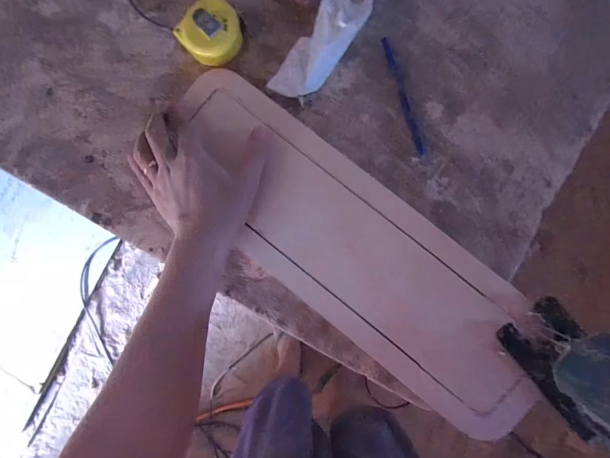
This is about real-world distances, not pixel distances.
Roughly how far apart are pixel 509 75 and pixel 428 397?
1.169ft

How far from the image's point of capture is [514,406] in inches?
13.93

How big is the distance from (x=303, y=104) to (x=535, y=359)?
0.358m

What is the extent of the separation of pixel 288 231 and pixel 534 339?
0.897 ft

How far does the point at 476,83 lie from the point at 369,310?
0.904ft

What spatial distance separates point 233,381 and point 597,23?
3.993 feet

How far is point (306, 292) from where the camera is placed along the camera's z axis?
1.234ft

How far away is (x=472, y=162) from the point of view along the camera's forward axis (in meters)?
0.384

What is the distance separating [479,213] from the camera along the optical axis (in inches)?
15.02

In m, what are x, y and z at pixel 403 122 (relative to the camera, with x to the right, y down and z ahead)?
(0.109, -0.119, 0.388)

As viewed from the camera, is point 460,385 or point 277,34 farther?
point 277,34

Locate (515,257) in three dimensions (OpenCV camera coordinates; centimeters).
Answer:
(22.4, 3.1, 37.7)

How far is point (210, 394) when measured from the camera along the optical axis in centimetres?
115.4

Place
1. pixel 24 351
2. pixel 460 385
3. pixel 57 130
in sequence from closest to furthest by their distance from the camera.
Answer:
pixel 460 385 < pixel 57 130 < pixel 24 351

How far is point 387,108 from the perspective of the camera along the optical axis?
0.389 m

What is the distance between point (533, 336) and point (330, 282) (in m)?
0.208

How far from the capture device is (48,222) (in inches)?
45.76

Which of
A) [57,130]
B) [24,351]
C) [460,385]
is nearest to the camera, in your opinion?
[460,385]

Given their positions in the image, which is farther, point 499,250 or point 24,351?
point 24,351

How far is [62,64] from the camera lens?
40.5 centimetres

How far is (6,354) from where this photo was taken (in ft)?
3.827

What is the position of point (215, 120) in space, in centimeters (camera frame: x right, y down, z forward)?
(-9.7, -11.8, 36.6)
